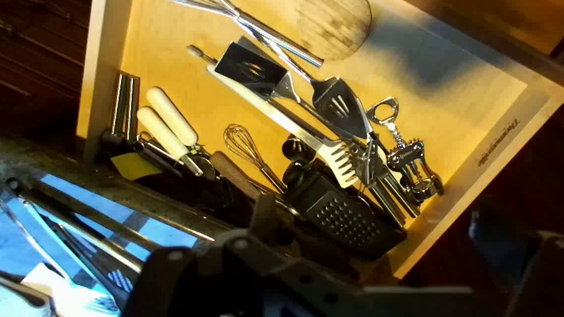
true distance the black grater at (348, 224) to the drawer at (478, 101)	11 in
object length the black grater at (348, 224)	9 in
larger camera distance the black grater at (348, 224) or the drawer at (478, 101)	the black grater
